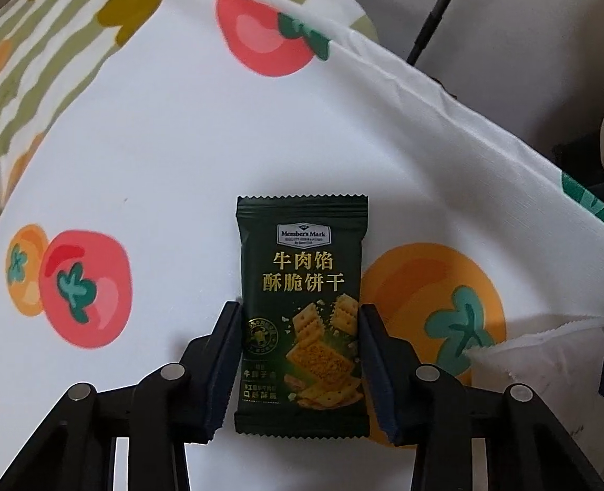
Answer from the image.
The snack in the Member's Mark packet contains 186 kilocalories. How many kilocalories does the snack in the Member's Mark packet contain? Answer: The snack contains 186 kilocalories.
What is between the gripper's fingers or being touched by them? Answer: A dark green Member's Mark cracker packet
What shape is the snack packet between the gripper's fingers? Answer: It is a rectangle with zigzag edges at the top and bottom.
Camera-to-dark green cracker packet at (302, 314) range, in mm? Leave out the unit. Answer: 114
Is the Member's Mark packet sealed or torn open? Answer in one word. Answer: Sealed
